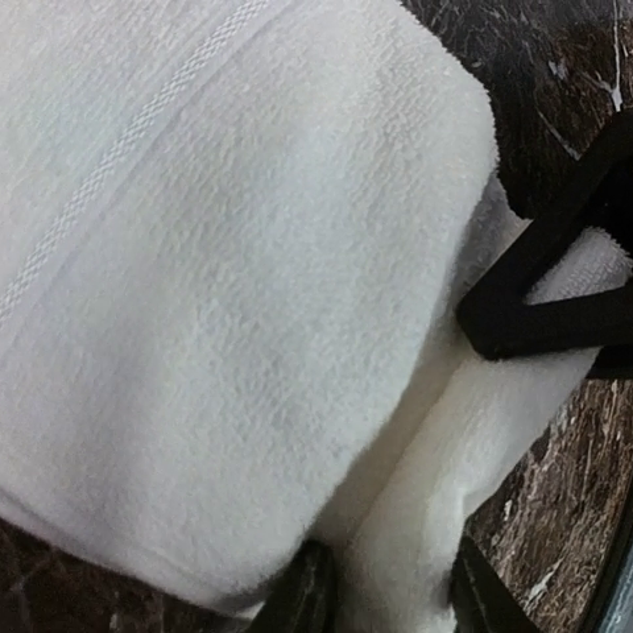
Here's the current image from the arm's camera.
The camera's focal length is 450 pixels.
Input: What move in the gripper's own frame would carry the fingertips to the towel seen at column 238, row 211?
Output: Left 2.5 centimeters, up 7.4 centimeters and forward 0.9 centimeters
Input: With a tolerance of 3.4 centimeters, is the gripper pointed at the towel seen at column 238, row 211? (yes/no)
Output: No
